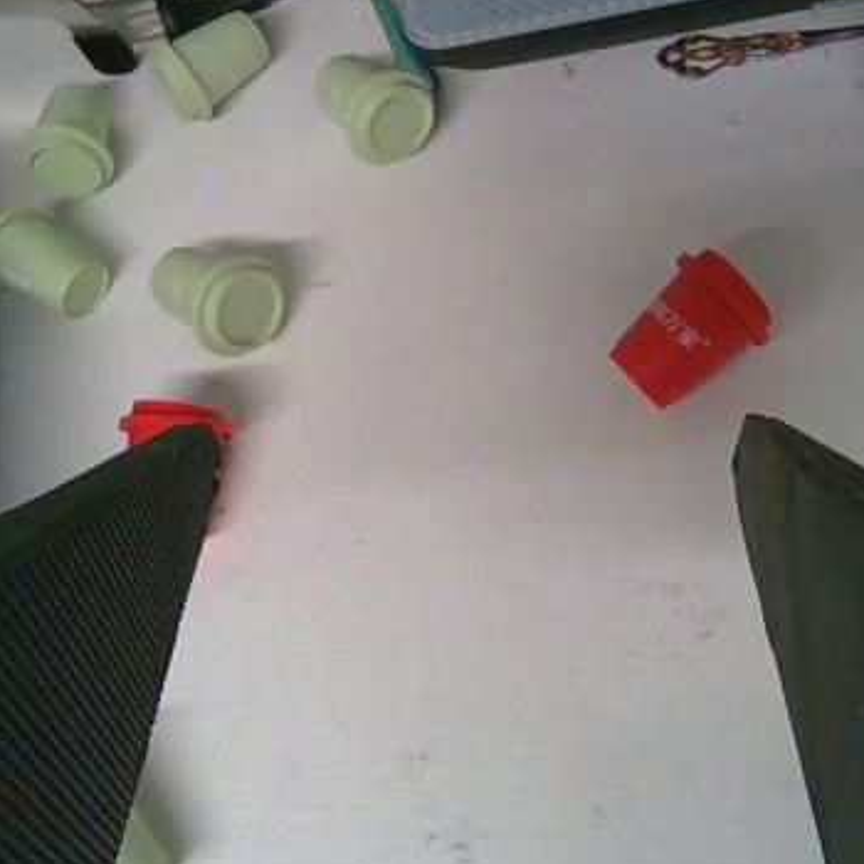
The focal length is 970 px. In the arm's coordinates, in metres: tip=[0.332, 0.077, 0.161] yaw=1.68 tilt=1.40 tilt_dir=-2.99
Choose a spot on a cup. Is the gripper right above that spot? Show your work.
Cup: at (707, 314)
Going straight down, the gripper lands at: (596, 646)
Error right in the picture: about 0.043 m
Error up in the picture: about 0.085 m
Picture right, in the arm's axes = (cos(yaw), sin(yaw)) = (cos(1.68), sin(1.68)) = (-0.109, 0.994)
Picture up, in the arm's axes = (-sin(yaw), cos(yaw)) = (-0.994, -0.109)
Move = error right * picture right + error up * picture up = 0.043 * (-0.109, 0.994) + 0.085 * (-0.994, -0.109) = (-0.089, 0.033) m
Goal = tip + move = (0.332, 0.077) + (-0.089, 0.033) = (0.243, 0.110) m
Distance to move = sqrt((-0.089)^2 + 0.033^2) = 0.095 m
Lined up (within 0.02 m)? 0.095 >= 0.02, so no
